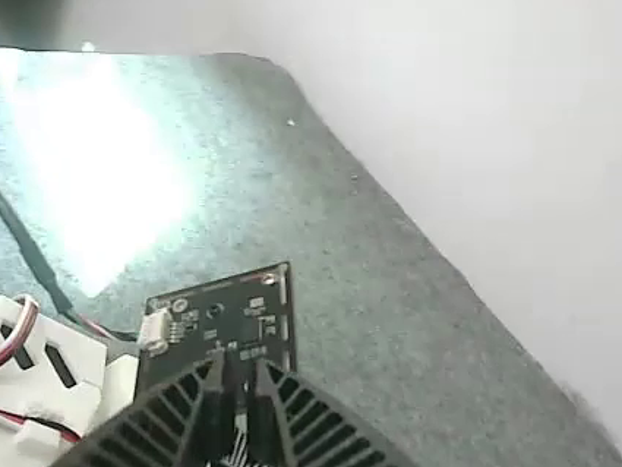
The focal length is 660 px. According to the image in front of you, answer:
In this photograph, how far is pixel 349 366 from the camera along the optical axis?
0.476 meters

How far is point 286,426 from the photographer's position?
10.6 cm

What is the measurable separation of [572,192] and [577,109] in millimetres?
70

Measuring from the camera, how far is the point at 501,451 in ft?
1.560

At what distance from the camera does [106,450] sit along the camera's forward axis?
9.5 centimetres

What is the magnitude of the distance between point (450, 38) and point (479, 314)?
10.25 inches

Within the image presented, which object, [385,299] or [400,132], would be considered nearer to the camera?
[385,299]

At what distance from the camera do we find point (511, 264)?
624 mm

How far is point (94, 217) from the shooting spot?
1.597 ft

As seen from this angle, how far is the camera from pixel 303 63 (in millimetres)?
779

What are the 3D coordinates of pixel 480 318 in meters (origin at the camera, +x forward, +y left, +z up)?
(0.573, -0.146, -0.073)

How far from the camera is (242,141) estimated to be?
622mm

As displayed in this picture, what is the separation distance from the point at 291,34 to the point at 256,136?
0.203 meters

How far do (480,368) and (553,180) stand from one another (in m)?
0.180

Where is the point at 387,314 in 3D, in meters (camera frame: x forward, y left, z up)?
(0.531, -0.061, -0.065)

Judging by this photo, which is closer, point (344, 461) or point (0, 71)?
point (344, 461)

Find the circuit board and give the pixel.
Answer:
(218,315)

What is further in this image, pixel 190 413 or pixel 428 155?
pixel 428 155
